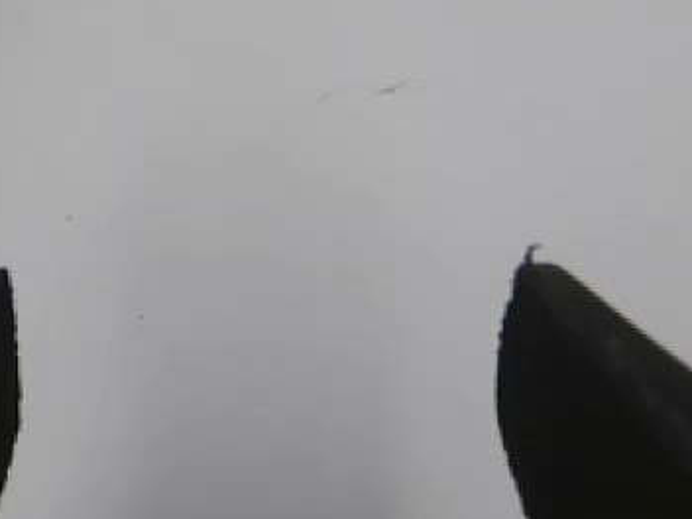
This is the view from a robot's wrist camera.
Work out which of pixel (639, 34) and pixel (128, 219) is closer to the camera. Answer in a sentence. Pixel (128, 219) is closest.
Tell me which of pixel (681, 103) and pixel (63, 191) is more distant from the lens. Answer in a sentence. Pixel (681, 103) is deeper.
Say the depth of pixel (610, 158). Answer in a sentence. That's 406 millimetres.
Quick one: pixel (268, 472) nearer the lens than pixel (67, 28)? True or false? True.
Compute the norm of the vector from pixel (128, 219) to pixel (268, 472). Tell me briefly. Around 106 millimetres.
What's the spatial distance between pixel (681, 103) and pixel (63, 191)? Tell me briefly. approx 262 millimetres
